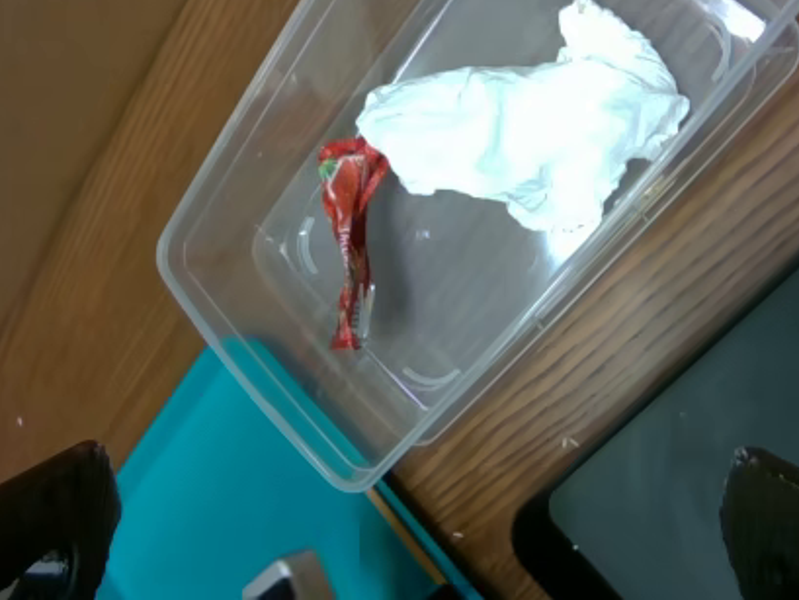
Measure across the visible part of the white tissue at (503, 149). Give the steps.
Real span ≈ 15.9 cm
Opposite edges: (410, 193), (668, 72)
Apparent span = √((668 - 410)² + (193 - 72)²) = 285 px
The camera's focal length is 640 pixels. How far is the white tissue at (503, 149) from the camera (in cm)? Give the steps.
Distance from the camera = focal length · real span / apparent span = 640 · 15.9 / 285 = 35.7 cm
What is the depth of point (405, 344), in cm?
41.4
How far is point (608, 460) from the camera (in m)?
0.36
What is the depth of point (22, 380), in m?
0.61
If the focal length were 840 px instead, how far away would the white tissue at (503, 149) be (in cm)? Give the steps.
Distance from the camera = focal length · real span / apparent span = 840 · 15.9 / 285 = 46.9 cm
